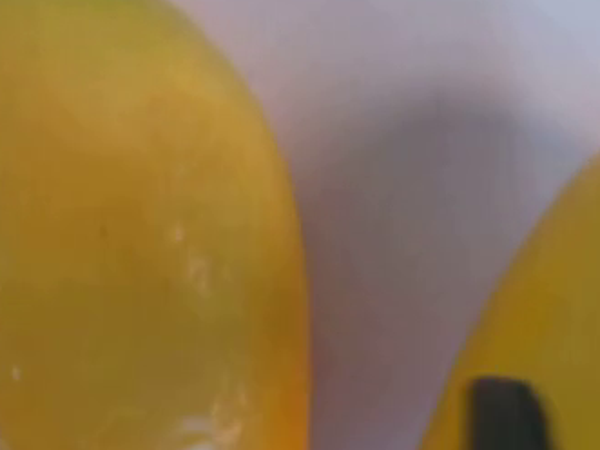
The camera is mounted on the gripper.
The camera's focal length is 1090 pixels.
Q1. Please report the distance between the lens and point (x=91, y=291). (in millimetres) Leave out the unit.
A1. 160

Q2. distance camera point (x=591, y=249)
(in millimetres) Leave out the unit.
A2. 153

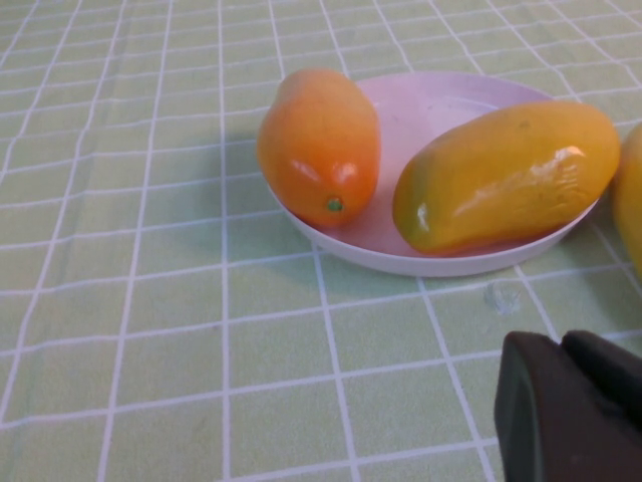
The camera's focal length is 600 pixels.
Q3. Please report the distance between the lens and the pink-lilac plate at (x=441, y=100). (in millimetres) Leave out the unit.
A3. 404

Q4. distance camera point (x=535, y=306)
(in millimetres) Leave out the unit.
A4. 276

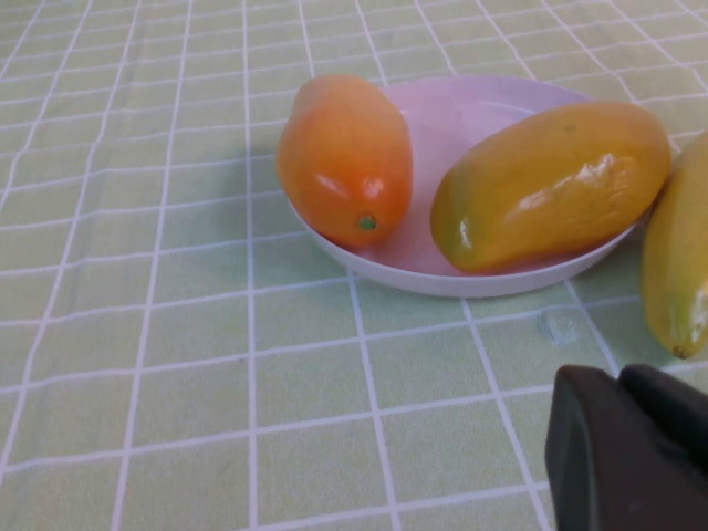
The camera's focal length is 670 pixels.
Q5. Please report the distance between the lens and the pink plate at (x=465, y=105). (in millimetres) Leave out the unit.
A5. 405

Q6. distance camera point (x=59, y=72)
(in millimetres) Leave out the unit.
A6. 518

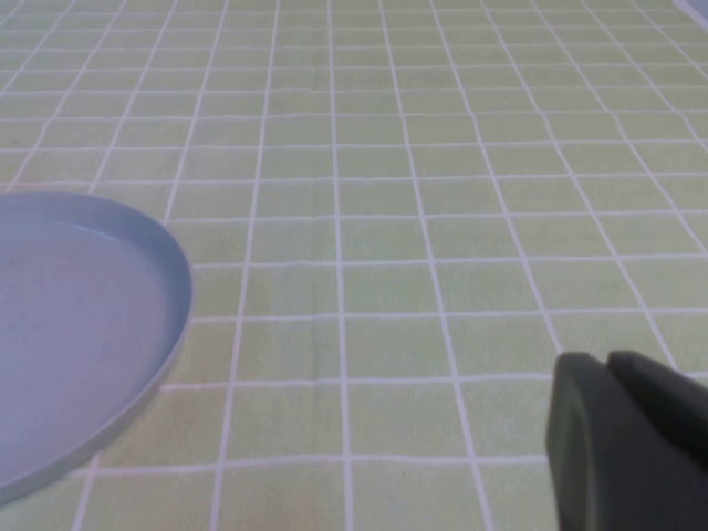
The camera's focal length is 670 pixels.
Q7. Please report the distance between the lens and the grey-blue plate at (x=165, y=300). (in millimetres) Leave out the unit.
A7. 332

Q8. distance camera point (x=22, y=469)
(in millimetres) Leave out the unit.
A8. 263

